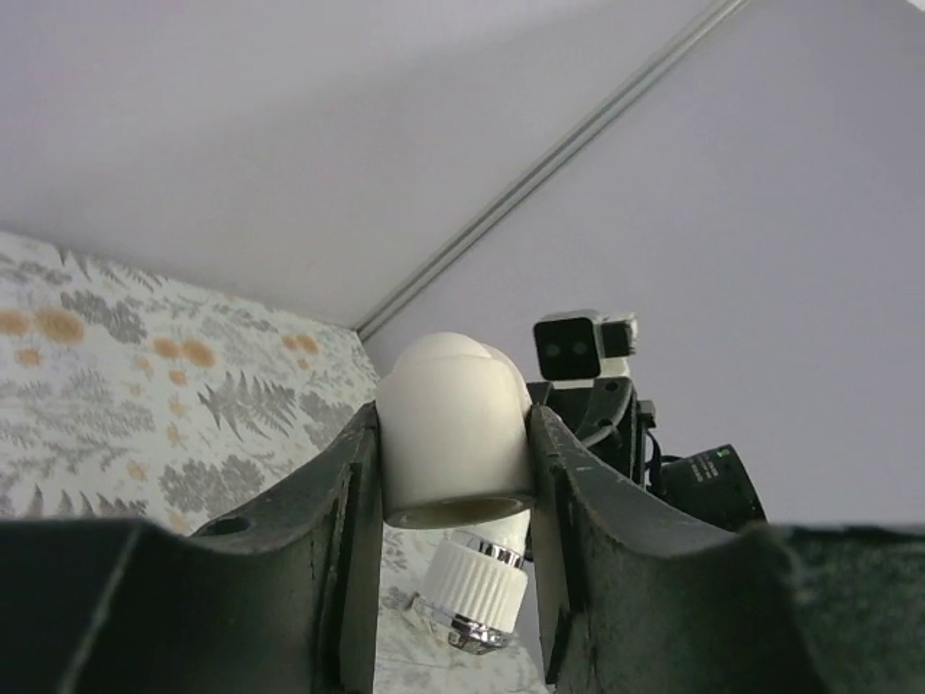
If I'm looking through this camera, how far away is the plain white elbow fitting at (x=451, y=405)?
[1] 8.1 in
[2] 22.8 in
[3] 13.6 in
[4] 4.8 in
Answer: [4] 4.8 in
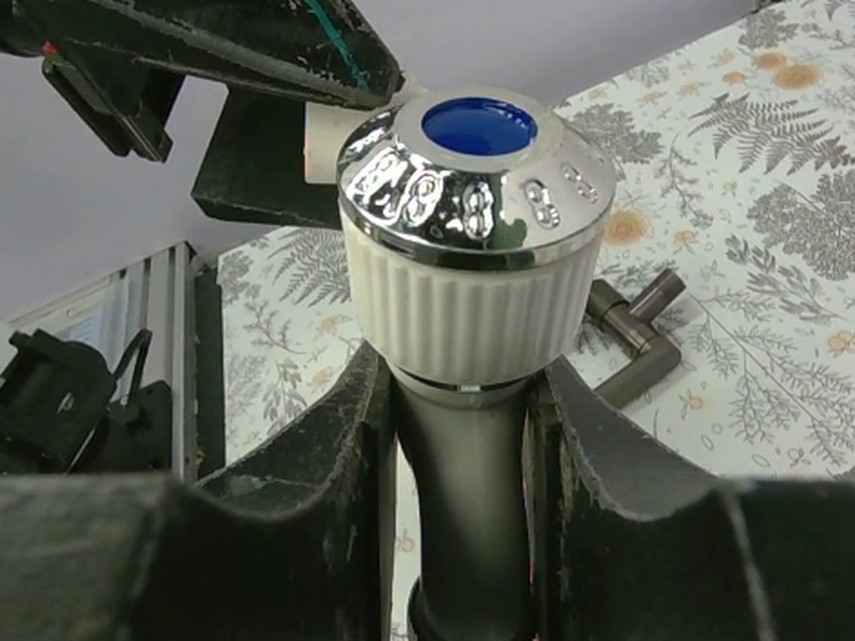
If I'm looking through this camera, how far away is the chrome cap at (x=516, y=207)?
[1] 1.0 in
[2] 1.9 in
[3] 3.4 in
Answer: [3] 3.4 in
